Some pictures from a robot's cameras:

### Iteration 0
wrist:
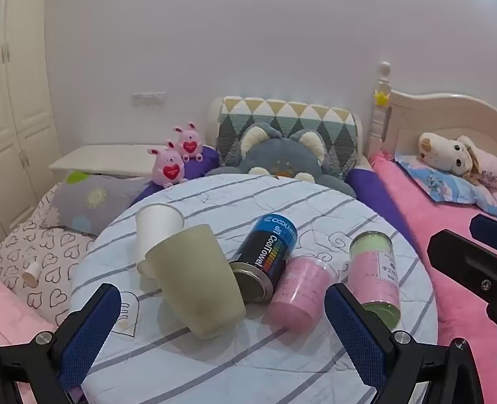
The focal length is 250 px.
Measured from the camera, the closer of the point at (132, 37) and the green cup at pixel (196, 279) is the green cup at pixel (196, 279).
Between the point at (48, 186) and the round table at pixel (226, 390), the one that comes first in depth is the round table at pixel (226, 390).
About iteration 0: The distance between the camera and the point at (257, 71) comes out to 1.153m.

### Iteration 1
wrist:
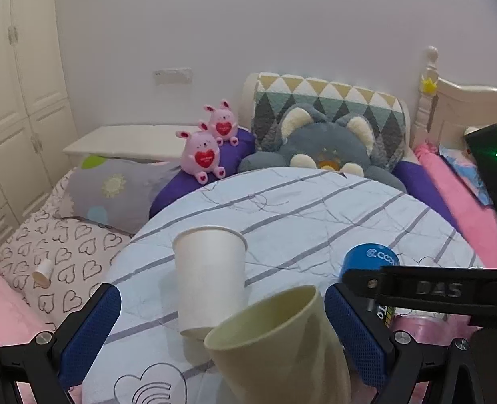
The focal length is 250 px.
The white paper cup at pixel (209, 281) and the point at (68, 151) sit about 1.472m from each other.

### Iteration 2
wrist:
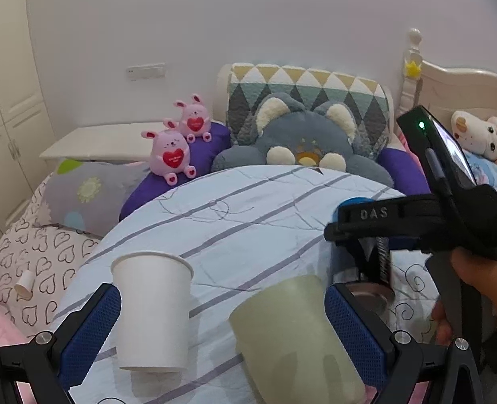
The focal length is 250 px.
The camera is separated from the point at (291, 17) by 0.836m.
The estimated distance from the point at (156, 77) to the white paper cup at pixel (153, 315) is 1.271m.
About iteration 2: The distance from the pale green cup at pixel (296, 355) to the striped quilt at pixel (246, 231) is 0.180m.
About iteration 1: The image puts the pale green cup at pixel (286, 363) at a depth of 0.104m.
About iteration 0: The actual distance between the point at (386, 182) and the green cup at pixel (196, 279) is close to 1.036m.
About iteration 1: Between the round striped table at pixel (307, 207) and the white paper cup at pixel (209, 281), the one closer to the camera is the white paper cup.
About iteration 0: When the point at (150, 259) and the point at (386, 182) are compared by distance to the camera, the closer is the point at (150, 259).
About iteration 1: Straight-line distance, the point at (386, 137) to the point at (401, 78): 0.348m.
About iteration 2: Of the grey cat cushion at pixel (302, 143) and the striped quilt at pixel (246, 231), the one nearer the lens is the striped quilt.
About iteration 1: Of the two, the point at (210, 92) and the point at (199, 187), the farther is the point at (210, 92).
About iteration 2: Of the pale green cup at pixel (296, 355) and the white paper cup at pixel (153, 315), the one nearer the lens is the pale green cup.
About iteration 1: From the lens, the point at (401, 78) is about 0.895m away.
